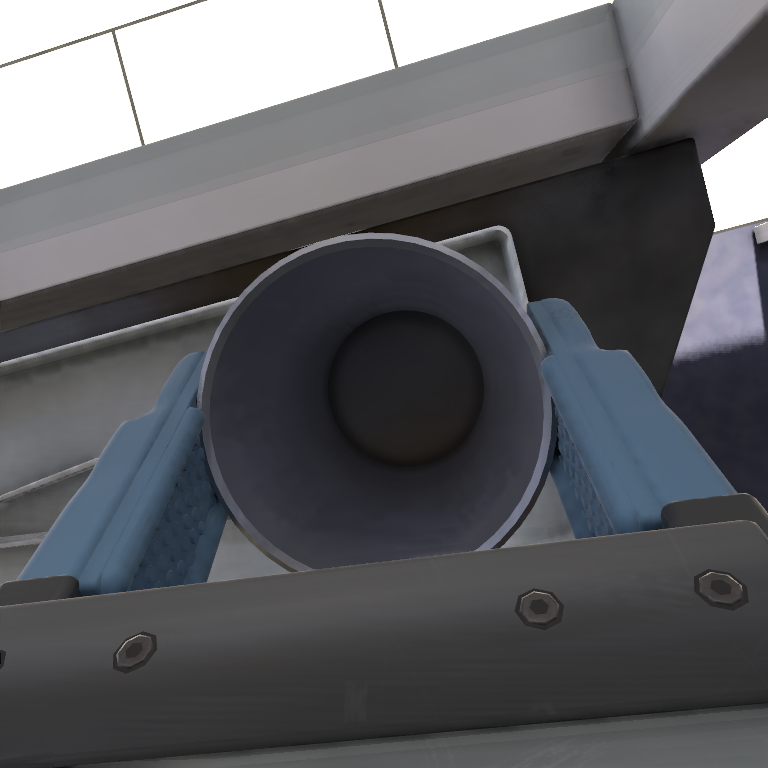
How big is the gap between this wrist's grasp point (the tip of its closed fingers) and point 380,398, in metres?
0.121

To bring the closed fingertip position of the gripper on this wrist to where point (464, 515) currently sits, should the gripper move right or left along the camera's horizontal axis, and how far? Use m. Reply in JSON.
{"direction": "right", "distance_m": 0.024}

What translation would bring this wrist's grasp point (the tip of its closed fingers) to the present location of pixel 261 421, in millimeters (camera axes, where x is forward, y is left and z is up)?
(15, 34, -14)

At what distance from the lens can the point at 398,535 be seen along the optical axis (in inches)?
6.39

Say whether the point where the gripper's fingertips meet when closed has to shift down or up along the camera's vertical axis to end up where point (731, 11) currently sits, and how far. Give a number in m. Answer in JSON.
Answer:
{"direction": "up", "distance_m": 0.149}

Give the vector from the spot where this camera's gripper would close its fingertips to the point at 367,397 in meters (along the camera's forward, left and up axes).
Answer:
(0.122, 0.006, -0.010)

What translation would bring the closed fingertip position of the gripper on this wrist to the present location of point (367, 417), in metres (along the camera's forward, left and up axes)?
(0.122, 0.006, -0.019)

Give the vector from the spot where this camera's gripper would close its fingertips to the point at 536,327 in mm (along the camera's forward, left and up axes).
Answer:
(-19, -37, 10)

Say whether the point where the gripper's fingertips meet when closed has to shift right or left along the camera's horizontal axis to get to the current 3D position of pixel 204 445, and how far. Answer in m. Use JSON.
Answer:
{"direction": "left", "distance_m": 0.039}

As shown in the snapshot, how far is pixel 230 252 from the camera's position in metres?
0.400

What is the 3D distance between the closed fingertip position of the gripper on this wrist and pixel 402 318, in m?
0.123

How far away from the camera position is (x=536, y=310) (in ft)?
0.452

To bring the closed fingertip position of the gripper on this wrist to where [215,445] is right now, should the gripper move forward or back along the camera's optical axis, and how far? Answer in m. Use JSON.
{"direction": "back", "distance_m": 0.022}

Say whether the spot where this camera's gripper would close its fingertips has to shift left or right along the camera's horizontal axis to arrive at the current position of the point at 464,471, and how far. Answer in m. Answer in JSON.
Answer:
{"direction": "right", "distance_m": 0.031}

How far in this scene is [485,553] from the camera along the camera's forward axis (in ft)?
0.216

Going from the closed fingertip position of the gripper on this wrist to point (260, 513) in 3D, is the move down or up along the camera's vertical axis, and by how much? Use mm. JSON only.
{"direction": "down", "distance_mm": 34}

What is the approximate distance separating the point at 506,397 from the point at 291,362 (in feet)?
0.239

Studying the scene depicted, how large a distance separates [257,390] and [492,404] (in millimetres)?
102

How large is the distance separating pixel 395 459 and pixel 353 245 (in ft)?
0.536

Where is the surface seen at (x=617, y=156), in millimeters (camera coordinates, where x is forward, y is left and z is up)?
(385, -156, 152)
